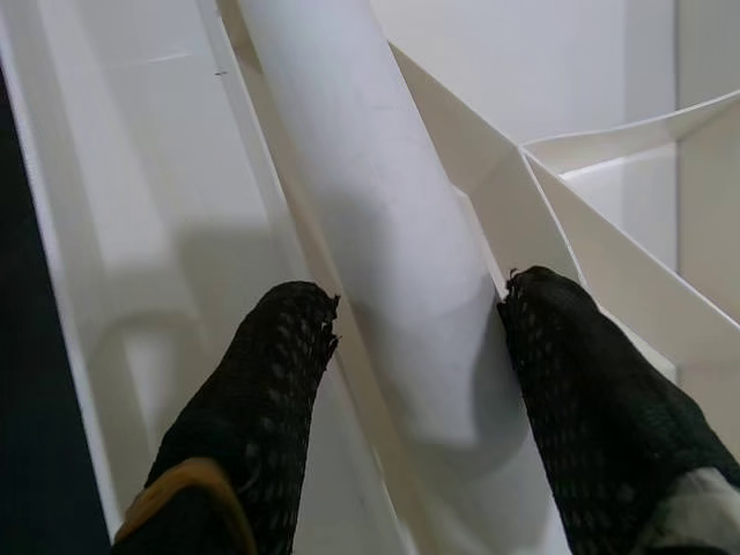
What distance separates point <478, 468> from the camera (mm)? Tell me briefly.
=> Point <478, 468> is at a depth of 90 mm.
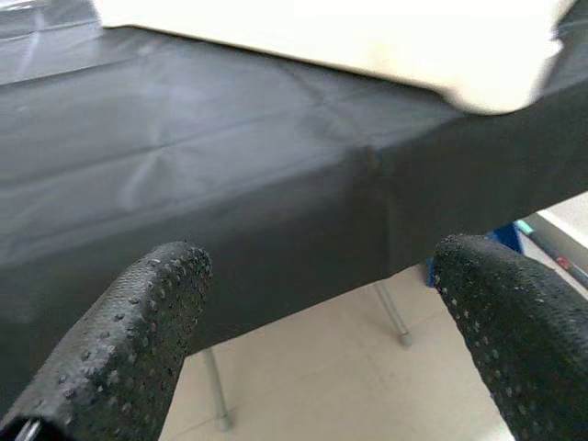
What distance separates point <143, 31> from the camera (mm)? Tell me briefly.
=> Point <143, 31> is at a depth of 428 mm.
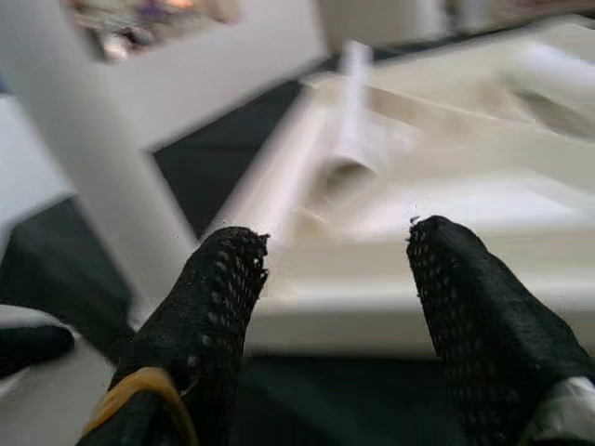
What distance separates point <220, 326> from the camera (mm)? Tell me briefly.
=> Point <220, 326> is at a depth of 66 mm.
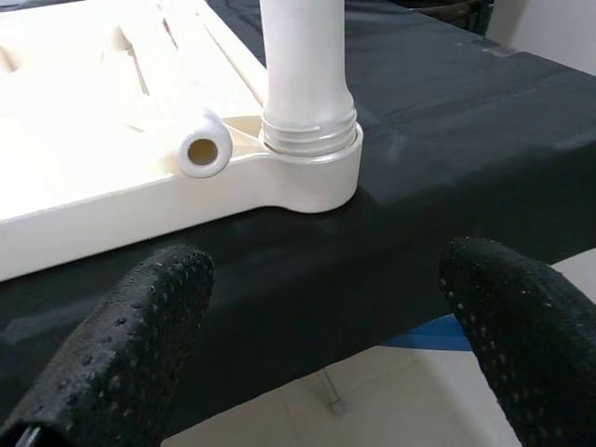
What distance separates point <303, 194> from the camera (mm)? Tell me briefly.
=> Point <303, 194> is at a depth of 210 mm.
